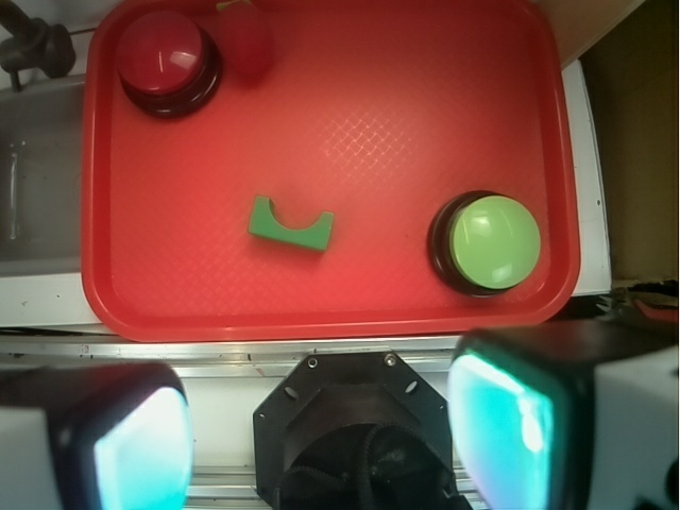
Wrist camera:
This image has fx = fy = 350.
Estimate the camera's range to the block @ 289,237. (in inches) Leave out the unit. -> 10.7
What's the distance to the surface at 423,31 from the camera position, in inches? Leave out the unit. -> 11.8
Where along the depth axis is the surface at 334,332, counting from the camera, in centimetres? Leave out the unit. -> 28.7
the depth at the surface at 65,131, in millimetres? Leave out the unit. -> 309
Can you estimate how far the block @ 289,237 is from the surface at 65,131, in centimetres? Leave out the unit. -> 24.1
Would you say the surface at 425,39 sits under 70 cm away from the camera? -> yep
